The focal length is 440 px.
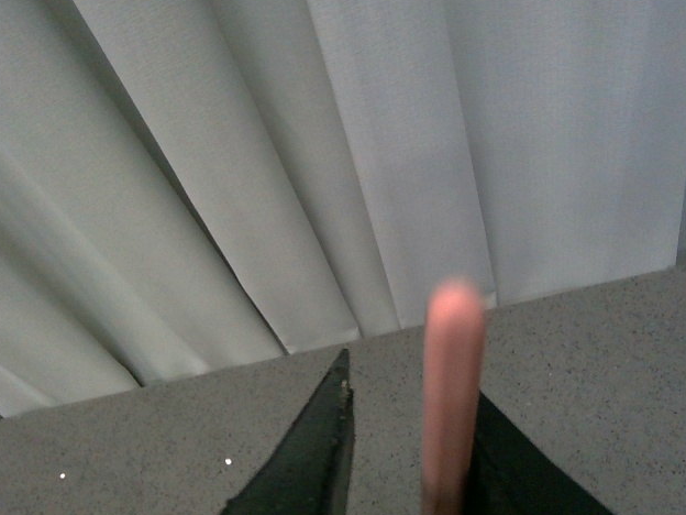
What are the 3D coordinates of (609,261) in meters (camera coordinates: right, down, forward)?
(0.244, 0.004, 0.397)

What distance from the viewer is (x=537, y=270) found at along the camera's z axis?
424mm

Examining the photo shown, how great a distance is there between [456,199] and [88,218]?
0.966 ft

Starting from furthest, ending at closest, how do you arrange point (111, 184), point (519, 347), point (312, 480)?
point (519, 347), point (111, 184), point (312, 480)

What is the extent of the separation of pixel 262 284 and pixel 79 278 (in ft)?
0.64

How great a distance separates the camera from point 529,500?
0.193 ft

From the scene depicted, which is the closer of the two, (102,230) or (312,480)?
(312,480)

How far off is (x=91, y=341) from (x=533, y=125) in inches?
19.14

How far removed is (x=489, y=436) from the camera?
0.07 meters

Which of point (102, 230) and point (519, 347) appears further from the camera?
point (519, 347)

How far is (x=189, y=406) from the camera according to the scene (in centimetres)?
46.2

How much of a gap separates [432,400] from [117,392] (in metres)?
0.54

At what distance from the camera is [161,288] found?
1.316ft

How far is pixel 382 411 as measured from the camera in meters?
0.39

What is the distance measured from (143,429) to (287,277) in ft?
0.79

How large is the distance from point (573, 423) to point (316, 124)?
297mm

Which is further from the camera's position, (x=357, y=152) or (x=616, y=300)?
(x=616, y=300)

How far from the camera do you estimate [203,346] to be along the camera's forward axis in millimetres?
462

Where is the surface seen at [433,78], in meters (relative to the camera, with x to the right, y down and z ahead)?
(0.059, -0.115, 0.283)

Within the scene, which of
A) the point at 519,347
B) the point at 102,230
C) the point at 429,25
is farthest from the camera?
the point at 519,347

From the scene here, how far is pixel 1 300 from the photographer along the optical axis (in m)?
0.42

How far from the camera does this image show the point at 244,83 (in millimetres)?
302

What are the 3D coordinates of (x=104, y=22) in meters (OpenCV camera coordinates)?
(-0.134, -0.132, 0.245)
